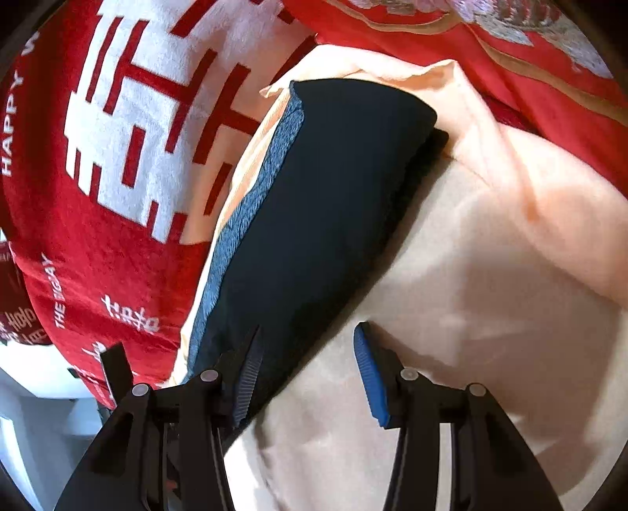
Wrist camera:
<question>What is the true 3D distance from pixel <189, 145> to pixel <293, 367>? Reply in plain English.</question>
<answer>The distance separating pixel <189, 145> and pixel <293, 367> is roughly 232 millimetres.</answer>
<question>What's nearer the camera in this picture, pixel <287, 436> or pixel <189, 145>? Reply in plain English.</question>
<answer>Weighing pixel <287, 436> against pixel <189, 145> for camera distance, the nearer is pixel <287, 436>.</answer>
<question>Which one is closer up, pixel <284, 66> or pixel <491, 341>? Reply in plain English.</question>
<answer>In this photo, of pixel <284, 66> and pixel <491, 341>, the one closer to the camera is pixel <491, 341>.</answer>
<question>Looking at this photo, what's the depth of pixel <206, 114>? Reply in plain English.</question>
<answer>From where the picture was taken, pixel <206, 114> is about 192 millimetres away.</answer>
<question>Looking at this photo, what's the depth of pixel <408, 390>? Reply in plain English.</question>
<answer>The distance from the camera to pixel <408, 390> is 64 millimetres.</answer>
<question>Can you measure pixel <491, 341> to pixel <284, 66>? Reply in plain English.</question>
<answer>Measured in 3D, the distance from pixel <491, 341> to pixel <284, 66> is 280 millimetres.</answer>
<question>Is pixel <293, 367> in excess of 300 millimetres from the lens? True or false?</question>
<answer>False</answer>
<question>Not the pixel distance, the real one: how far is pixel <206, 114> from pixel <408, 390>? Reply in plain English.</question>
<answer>The segment joining pixel <206, 114> and pixel <408, 390> has a length of 265 millimetres.</answer>
